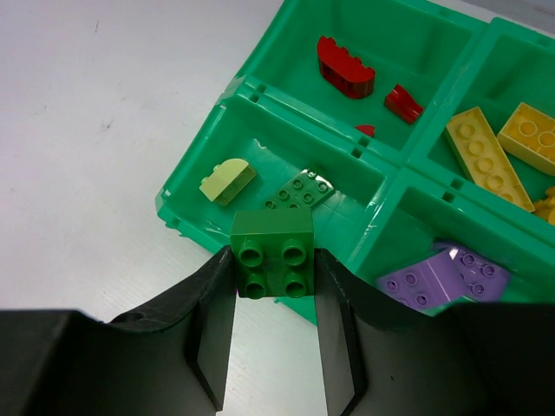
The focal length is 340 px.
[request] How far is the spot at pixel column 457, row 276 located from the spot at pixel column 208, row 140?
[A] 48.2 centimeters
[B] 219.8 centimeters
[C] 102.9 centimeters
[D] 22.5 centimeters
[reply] [D]
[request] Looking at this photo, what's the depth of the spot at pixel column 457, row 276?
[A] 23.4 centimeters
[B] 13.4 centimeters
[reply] [A]
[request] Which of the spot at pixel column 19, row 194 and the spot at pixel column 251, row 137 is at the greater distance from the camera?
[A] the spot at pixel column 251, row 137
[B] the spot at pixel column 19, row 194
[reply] [B]
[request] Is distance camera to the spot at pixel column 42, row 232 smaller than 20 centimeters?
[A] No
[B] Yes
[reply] [A]
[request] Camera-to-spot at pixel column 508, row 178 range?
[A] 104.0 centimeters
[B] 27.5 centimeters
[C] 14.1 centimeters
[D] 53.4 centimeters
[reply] [B]
